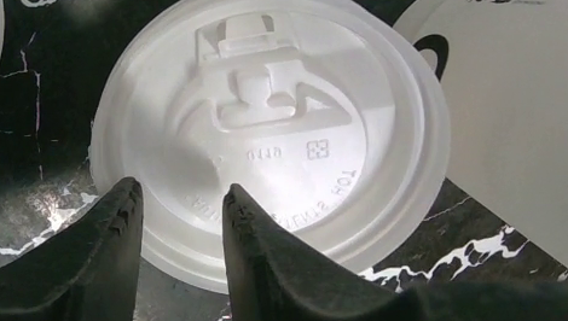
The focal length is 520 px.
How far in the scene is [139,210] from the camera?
134 millimetres

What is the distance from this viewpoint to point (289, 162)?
0.485 feet

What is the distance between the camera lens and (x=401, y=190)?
15.6cm

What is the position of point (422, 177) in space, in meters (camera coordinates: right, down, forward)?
(0.038, 0.005, 0.156)

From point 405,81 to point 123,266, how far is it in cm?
8.8

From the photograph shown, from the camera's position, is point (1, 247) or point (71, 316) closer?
point (71, 316)

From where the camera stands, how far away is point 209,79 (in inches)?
5.32

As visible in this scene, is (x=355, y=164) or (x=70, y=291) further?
(x=355, y=164)

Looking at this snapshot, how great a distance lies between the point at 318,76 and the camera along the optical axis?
141mm

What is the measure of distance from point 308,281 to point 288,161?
0.226 feet

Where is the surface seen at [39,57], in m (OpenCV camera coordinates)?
(-0.067, -0.028, 0.133)

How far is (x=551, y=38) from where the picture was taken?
0.13 metres

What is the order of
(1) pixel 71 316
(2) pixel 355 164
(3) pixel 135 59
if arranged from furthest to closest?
1. (2) pixel 355 164
2. (3) pixel 135 59
3. (1) pixel 71 316

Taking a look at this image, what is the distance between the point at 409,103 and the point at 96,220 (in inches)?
3.49

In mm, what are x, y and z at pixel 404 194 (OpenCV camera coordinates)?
(33, 9, 156)

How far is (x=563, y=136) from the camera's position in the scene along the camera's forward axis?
12.3cm

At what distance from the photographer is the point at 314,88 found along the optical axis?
14.1cm

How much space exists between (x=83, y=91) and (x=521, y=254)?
218 mm

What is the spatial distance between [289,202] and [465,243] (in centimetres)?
12.4

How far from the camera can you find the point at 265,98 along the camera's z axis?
0.14 metres

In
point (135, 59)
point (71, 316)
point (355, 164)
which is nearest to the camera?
point (71, 316)

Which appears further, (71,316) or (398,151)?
(398,151)

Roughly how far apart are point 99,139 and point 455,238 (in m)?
0.16
